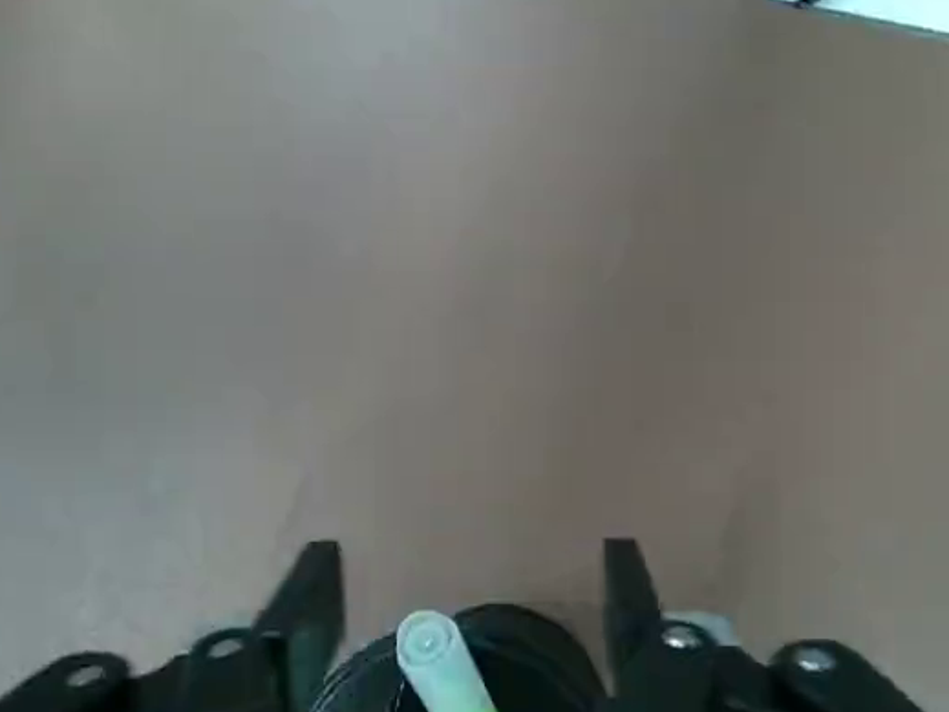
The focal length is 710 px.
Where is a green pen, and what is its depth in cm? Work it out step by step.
Location: (447, 690)
Endpoints: (422, 704), (482, 676)
Span in the image = √((482 − 422)² + (704 − 676)²) = 66 px
Actual span ≈ 1.6 cm
Distance = focal length × actual span ÷ span in the image = 710 × 1.6 ÷ 66 = 17.2 cm
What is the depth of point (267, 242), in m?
0.332
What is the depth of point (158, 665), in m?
0.278
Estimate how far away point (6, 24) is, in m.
0.393
